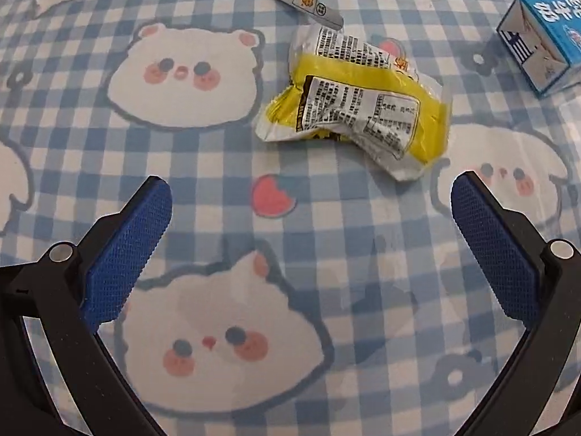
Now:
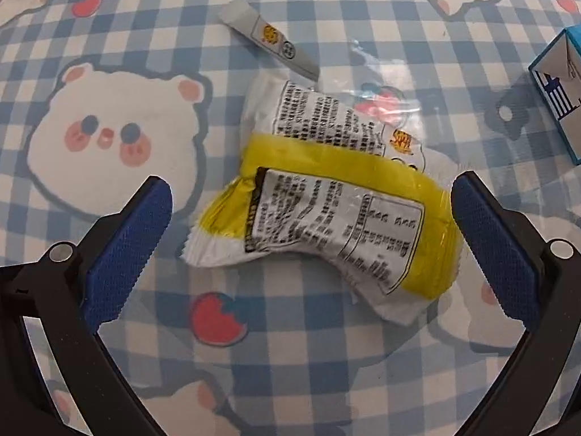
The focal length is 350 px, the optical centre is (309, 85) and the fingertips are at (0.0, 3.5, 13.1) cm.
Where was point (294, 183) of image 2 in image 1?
[330, 88]
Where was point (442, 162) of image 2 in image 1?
[431, 81]
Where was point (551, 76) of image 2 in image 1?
[513, 32]
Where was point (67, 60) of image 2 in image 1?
[141, 22]
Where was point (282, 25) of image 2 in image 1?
out of view
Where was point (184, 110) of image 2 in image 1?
[244, 52]
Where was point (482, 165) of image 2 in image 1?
[462, 90]
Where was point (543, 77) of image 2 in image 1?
[507, 34]
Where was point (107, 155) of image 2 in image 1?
[183, 84]
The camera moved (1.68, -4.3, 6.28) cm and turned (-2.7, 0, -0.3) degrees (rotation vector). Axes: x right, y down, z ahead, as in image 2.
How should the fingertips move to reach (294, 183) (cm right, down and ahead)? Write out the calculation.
Match in image 1: (330, 88)
Lens distortion: small
With the camera's turn undone = (330, 88) rotated by (2.7, 0, 0.3) degrees = (330, 72)
Parallax in y = 72 - 183 = -111 px
Pixels from centre = 72 - 85 = -13 px
Depth = (focal length × move down - pixels from centre × move ahead) / parallax = (350 × (-4.3) - (-13) × 6.28) / (-111) = (-1505 - (-81.64)) / (-111) = -1423.36 / (-111) = 12.8 cm
Right of the camera = (x - centre x) × depth / focal length = (294 - 309) × 12.8 / 350 = -0.5 cm
Down from the camera = (y - centre y) × depth / focal length = (183 - 85) × 12.8 / 350 = 3.6 cm
Offset = (right, down, depth) - fingertips = (-0.5, 3.6, 12.8) - (0.0, 3.5, 13.1) = (-0.5, 0.1, -0.3) cm
Between the fingers? yes
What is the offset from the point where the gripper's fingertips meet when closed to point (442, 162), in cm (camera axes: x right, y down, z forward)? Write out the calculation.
Match in image 1: (431, 81)
Lens distortion: small
With the camera's turn undone = (431, 81) rotated by (2.7, 0, 0.3) degrees = (431, 65)
Parallax in y = 65 - 162 = -97 px
Pixels from centre = 65 - 85 = -20 px
Depth = (focal length × move down - pixels from centre × move ahead) / parallax = (350 × (-4.3) - (-20) × 6.28) / (-97) = (-1505 - (-125.6)) / (-97) = -1379.4 / (-97) = 14.2 cm
Right of the camera ≈ 5.8 cm
Down from the camera ≈ 3.4 cm
Offset = (right, down, depth) - fingertips = (5.8, 3.4, 14.2) - (0.0, 3.5, 13.1) = (5.8, -0.1, 1.1) cm
Between the fingers? no
